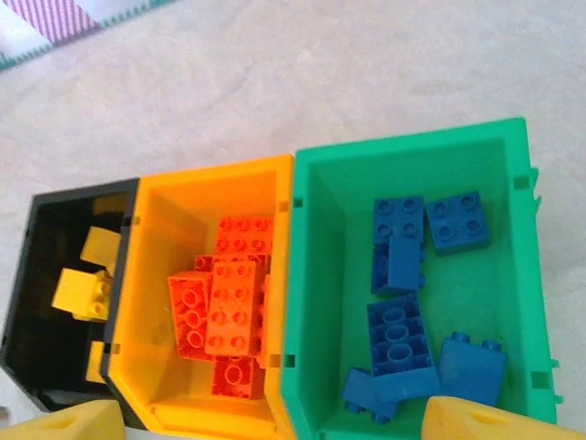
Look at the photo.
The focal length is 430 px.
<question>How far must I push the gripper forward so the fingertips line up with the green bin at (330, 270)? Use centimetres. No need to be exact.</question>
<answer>I'd say 17 centimetres.</answer>
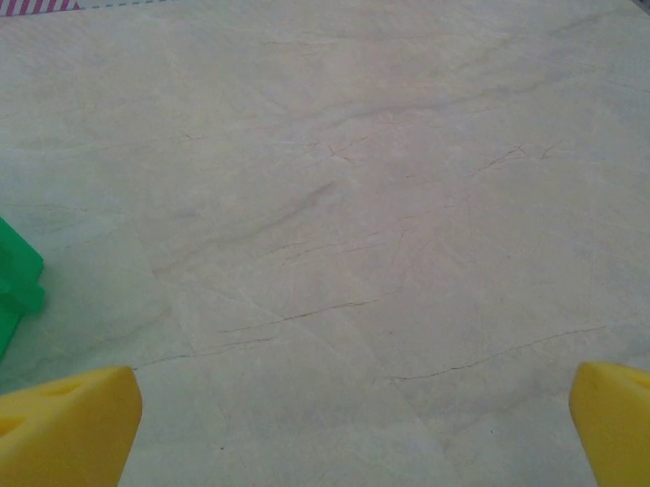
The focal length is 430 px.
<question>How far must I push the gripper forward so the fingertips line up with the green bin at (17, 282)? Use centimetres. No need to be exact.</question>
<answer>I'd say 7 centimetres.</answer>
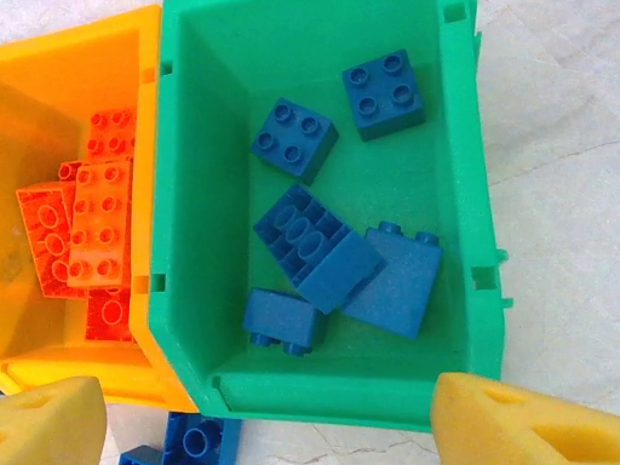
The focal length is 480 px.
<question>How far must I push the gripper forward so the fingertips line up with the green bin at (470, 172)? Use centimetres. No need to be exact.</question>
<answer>I'd say 7 centimetres.</answer>
